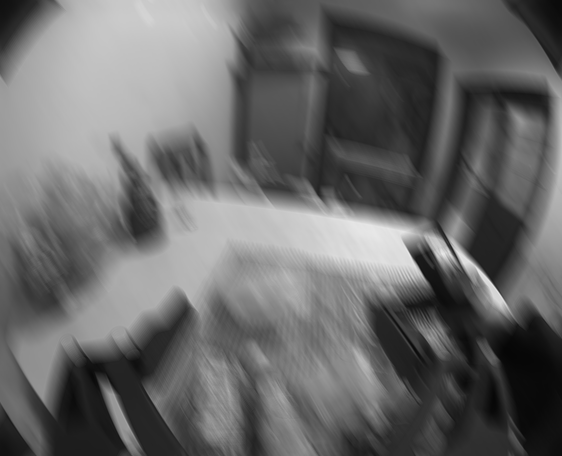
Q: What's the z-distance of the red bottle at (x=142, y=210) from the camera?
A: 437 mm, roughly.
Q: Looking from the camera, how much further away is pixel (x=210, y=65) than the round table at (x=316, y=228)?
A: Estimated 382 mm.
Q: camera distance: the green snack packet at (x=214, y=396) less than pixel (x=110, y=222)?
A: yes
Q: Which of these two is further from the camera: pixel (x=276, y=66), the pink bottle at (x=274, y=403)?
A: I think pixel (x=276, y=66).
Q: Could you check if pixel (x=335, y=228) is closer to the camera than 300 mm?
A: no
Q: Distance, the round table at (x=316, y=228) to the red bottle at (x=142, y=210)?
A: roughly 465 mm
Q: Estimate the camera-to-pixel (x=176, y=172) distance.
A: It's roughly 936 mm from the lens.
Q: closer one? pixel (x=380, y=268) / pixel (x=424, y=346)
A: Pixel (x=424, y=346) is closer.
